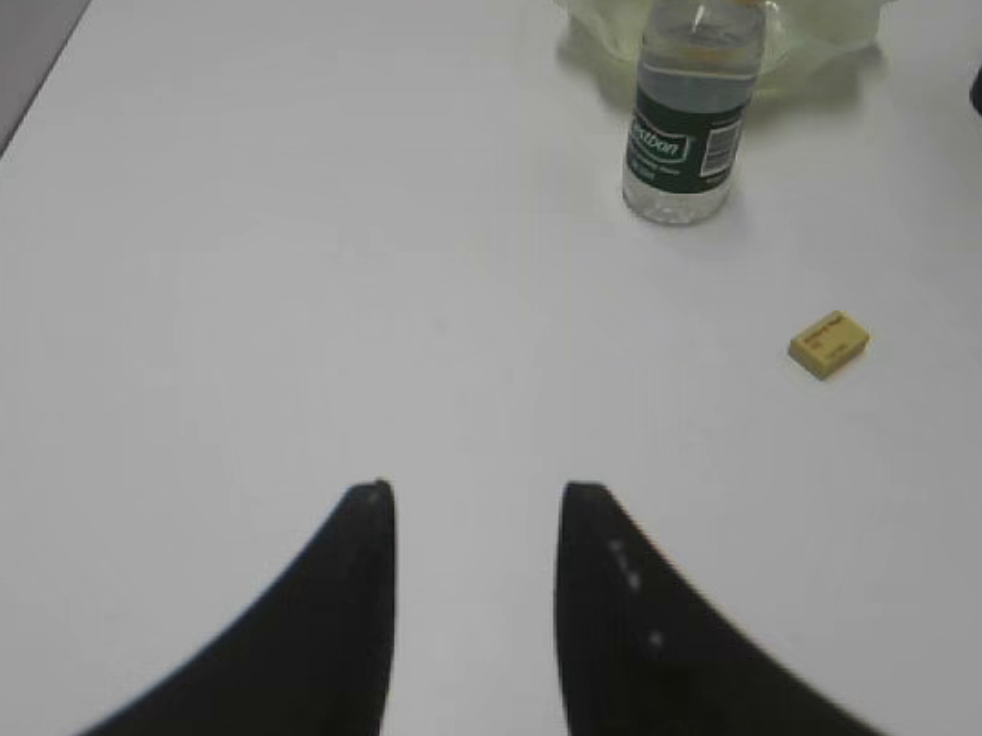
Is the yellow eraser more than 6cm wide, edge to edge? No.
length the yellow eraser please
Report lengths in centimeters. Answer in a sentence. I'd put the yellow eraser at 3.4cm.
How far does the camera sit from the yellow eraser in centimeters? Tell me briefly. Around 43.1cm.
